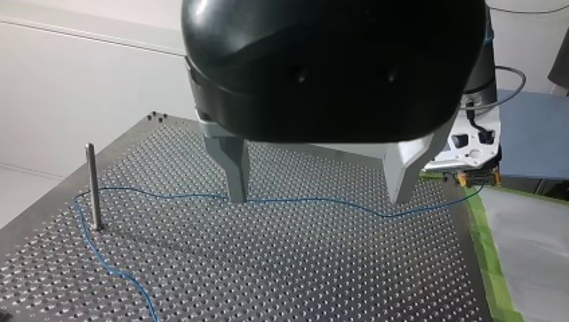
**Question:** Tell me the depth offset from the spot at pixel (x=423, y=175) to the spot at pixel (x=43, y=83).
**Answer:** It's 62 centimeters deeper.

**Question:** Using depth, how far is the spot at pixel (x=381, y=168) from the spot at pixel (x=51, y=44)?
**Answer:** Roughly 134 centimeters.

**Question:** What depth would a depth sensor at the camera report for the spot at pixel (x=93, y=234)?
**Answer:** The camera is 67 centimeters from the spot at pixel (x=93, y=234).

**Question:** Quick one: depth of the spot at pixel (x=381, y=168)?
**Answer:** 102 centimeters, roughly.

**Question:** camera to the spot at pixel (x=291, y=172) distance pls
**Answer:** Close to 93 centimeters.

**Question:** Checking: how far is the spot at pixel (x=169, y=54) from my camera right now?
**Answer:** Depth: 149 centimeters.

